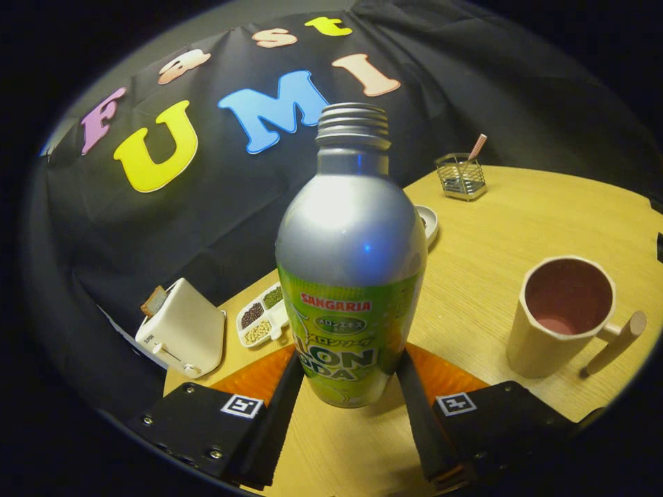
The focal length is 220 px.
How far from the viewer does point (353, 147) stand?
2.88 inches

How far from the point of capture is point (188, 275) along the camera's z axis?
61.2 centimetres

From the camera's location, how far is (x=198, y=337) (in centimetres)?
31.2

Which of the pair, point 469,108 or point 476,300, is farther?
point 469,108

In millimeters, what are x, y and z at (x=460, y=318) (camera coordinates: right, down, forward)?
(137, 87, 198)

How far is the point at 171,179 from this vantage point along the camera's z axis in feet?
1.70

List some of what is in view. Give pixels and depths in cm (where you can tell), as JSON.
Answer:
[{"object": "beige cup", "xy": [562, 314]}, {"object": "wooden table", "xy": [510, 227], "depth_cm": 27.5}, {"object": "small white tray", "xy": [261, 315], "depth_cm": 36.5}, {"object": "wire basket", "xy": [460, 177]}, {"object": "white toaster", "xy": [185, 330], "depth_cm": 29.6}, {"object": "small white dish", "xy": [430, 221], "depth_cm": 38.2}]

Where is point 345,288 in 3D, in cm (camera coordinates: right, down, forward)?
(0.5, 1.5, 7.2)

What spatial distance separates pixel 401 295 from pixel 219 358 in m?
0.38

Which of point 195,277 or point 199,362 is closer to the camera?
point 199,362

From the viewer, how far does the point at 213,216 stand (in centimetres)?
59.6

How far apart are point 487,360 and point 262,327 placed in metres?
0.33

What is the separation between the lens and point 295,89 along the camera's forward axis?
556mm

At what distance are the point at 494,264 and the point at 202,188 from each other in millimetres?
729

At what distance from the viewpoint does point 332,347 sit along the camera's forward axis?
8.7 centimetres

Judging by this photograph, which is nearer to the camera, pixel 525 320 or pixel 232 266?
pixel 525 320

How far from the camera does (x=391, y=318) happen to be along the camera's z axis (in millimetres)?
82

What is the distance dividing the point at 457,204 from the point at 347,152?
446mm
